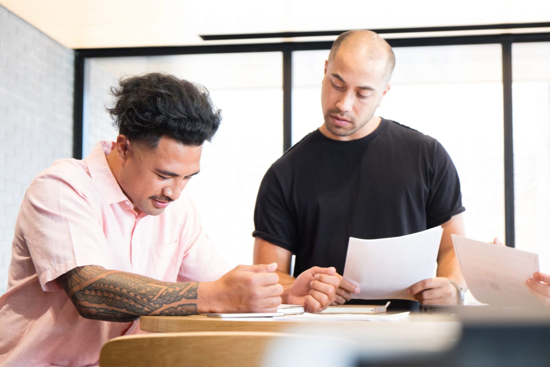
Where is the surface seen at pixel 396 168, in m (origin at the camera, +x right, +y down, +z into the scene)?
(0.42, -0.05, 1.98)

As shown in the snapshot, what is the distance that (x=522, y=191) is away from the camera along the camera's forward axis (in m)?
4.15

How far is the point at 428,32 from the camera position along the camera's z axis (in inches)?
165

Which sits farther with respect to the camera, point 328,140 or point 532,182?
point 532,182

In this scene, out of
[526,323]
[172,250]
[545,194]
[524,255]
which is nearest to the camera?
[526,323]

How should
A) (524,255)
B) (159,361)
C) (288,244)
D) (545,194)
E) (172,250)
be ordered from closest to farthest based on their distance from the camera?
(159,361) → (524,255) → (172,250) → (288,244) → (545,194)

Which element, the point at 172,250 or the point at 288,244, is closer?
the point at 172,250

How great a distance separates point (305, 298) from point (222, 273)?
43 cm

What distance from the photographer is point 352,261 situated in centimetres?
140

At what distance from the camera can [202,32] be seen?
14.2ft

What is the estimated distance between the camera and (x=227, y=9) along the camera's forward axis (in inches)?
152

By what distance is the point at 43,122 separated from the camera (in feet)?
13.7

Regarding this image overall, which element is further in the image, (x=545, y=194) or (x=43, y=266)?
(x=545, y=194)

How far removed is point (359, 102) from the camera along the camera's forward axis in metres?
1.92

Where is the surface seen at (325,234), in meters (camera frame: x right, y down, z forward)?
(0.17, 0.17, 1.94)

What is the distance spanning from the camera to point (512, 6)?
149 inches

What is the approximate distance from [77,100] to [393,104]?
2511 mm

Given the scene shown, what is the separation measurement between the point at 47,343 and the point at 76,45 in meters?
3.68

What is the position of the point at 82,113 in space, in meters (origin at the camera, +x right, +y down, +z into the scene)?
(-1.55, -0.57, 4.66)

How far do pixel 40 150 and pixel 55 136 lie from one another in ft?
0.84

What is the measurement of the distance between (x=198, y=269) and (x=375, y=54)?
92 cm

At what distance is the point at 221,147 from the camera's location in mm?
4496

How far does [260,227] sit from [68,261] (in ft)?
2.68
